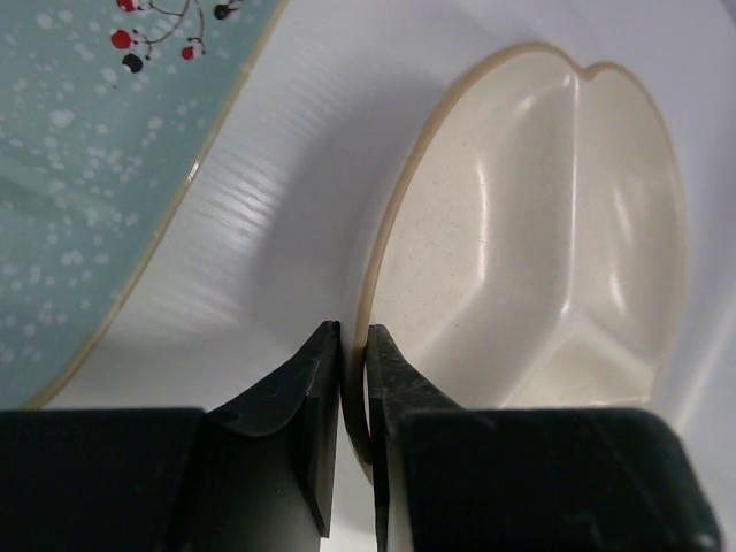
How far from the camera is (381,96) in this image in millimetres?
172

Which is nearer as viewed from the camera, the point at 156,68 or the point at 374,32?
the point at 156,68

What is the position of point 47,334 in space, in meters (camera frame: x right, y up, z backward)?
(-0.084, -0.013, -0.115)

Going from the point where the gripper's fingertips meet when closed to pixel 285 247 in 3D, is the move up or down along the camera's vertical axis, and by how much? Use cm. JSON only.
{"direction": "up", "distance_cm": 2.8}

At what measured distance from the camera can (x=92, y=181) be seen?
122 mm

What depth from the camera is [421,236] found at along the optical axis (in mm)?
148

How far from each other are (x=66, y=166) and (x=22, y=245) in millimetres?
24

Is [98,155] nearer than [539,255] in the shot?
Yes

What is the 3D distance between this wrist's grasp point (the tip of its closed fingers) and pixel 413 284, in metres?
0.025

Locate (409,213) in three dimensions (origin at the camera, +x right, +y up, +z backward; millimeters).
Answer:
(12, 22, -143)

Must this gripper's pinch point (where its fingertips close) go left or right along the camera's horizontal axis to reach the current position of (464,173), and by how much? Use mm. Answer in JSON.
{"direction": "right", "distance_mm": 38}

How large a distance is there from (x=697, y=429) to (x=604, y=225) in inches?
8.46

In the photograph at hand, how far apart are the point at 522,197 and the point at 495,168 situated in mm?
16

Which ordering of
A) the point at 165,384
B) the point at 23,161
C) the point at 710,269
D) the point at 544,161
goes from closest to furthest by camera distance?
1. the point at 23,161
2. the point at 165,384
3. the point at 544,161
4. the point at 710,269

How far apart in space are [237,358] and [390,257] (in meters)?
0.063

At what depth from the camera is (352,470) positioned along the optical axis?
0.596 feet

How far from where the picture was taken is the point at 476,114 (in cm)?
15.0

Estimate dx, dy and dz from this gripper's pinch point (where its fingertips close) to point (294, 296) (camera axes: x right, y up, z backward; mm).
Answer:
(-21, 11, -11)

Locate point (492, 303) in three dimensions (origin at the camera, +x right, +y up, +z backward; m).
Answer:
(0.045, -0.008, -0.168)

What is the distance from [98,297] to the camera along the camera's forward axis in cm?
11.7

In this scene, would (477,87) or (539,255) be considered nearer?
(477,87)

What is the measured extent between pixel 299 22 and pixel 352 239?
3.05 inches

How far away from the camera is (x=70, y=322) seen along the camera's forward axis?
0.116m

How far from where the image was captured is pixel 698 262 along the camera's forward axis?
1.008 ft

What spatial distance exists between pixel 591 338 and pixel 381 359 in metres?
0.118

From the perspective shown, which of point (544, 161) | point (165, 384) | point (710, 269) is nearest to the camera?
point (165, 384)

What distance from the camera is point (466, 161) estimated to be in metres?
0.154
